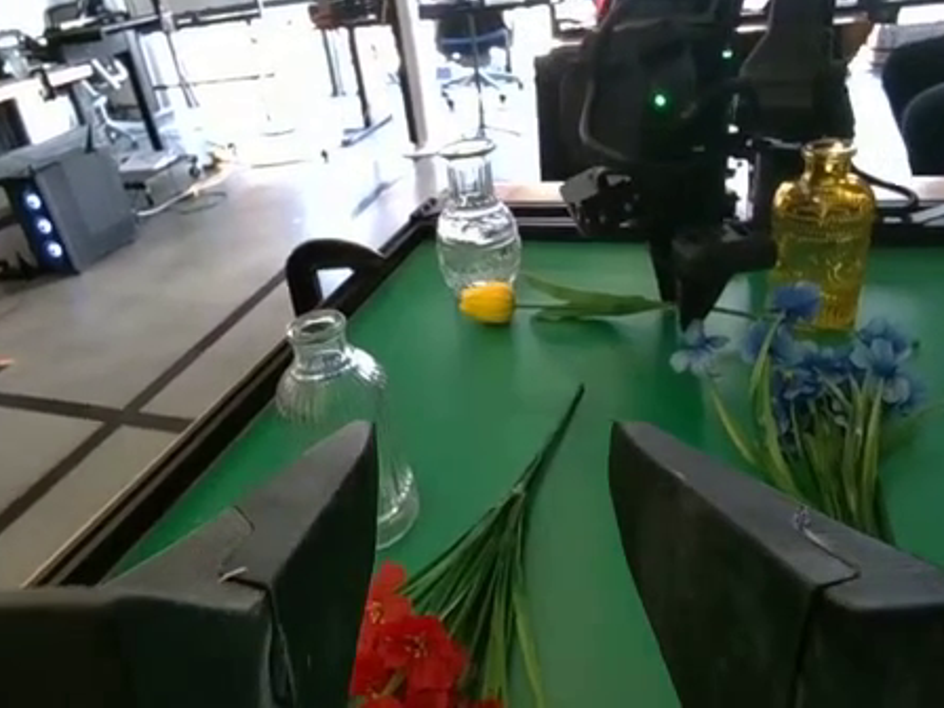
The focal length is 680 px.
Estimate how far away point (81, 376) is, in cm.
235.7
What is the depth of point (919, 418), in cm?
39.8
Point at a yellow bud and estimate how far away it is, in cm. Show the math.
Location: (485, 302)
Endpoints: (458, 302), (513, 302)
Apparent size = 513 − 458 = 55 px
Real size ≈ 4.6 cm
Depth = focal length × real size ÷ apparent size = 680 × 4.6 ÷ 55 = 56.9 cm
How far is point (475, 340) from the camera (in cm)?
55.2
